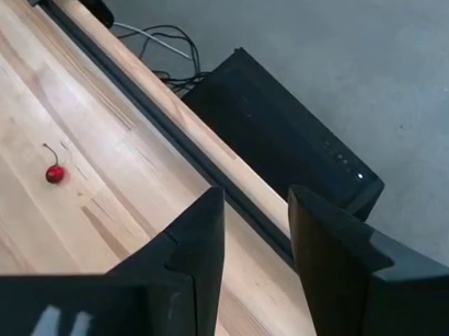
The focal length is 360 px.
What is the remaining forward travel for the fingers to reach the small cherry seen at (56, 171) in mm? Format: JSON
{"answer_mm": 320}
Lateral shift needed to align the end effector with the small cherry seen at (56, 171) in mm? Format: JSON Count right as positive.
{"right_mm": -233}
